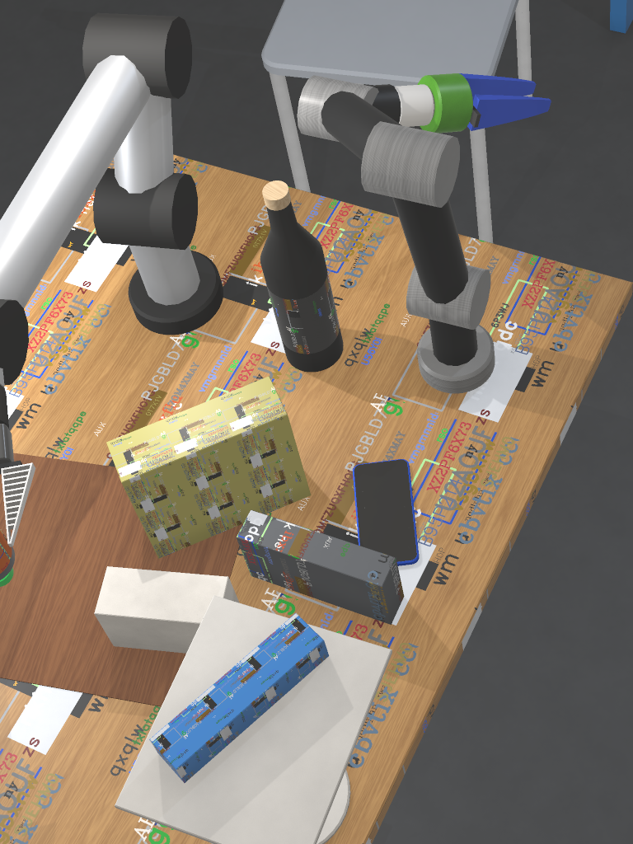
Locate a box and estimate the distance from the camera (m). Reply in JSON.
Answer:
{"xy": [240, 697], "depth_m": 1.413}

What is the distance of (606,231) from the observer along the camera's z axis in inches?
118.19

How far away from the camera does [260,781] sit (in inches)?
55.20

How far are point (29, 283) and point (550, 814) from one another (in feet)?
4.147

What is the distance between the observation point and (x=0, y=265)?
5.328 ft

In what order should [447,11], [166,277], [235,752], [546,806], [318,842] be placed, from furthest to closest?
[447,11]
[546,806]
[166,277]
[318,842]
[235,752]

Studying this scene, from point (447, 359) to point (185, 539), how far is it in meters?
0.387

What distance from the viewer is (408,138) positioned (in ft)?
4.846

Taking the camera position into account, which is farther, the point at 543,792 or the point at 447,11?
the point at 447,11

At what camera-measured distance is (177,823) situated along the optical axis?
4.564ft

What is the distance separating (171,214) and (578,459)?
1.176m

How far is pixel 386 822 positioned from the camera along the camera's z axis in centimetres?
239.3

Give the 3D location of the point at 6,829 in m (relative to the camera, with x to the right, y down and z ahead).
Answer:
(-0.339, 0.445, 1.618)

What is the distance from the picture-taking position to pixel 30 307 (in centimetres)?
203.2

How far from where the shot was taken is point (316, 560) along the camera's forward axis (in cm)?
163.9

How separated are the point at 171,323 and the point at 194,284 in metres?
0.060

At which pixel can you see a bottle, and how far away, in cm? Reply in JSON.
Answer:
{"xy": [299, 287], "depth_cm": 175.8}

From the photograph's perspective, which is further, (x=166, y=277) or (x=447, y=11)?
(x=447, y=11)

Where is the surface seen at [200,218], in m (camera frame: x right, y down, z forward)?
(-0.162, -0.284, 2.076)
